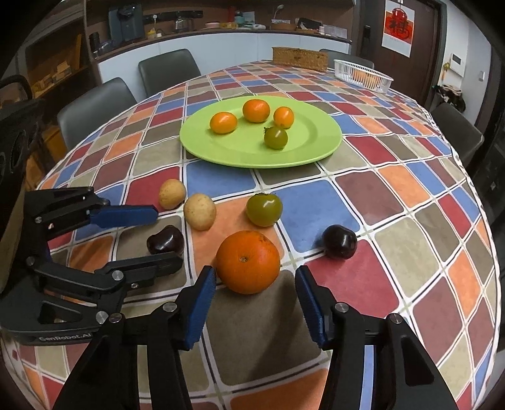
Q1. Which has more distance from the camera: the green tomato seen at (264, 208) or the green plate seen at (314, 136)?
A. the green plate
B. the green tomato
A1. A.

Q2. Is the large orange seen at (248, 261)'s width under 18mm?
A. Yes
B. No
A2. B.

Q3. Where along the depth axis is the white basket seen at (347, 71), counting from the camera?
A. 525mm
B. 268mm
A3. A.

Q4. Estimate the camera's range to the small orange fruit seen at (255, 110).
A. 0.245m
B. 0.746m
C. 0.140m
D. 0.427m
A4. A.

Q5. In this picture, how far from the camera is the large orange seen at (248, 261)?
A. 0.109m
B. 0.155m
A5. A.

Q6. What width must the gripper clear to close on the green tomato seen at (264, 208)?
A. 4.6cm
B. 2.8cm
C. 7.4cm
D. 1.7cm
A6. B.

